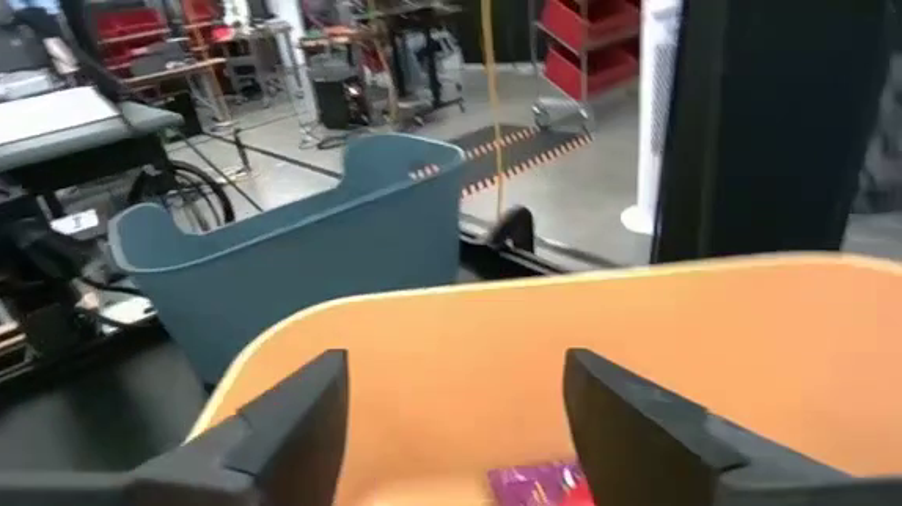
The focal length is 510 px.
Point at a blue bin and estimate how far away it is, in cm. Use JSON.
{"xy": [359, 241], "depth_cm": 38.3}
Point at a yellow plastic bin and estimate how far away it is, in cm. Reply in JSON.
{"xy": [764, 335], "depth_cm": 22.3}
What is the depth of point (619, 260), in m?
2.04
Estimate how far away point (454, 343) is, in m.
0.25
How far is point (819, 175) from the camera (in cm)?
120.0
